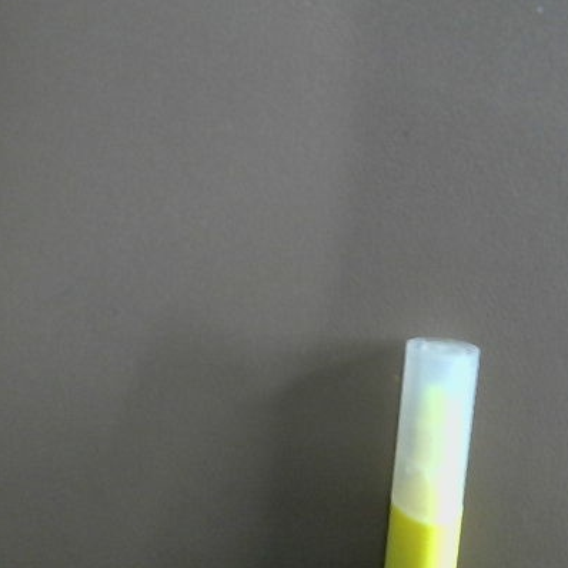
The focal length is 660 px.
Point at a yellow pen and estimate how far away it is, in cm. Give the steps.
Location: (441, 366)
Edges: (395, 470), (464, 477)
Apparent size = sqrt((464 - 395)^2 + (477 - 470)^2) = 69 px
Actual size: about 1.5 cm
Depth = focal length * actual size / apparent size = 660 * 1.5 / 69 = 14.3 cm
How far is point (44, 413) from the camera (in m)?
0.145
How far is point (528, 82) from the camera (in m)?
0.140
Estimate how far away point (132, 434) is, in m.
0.146
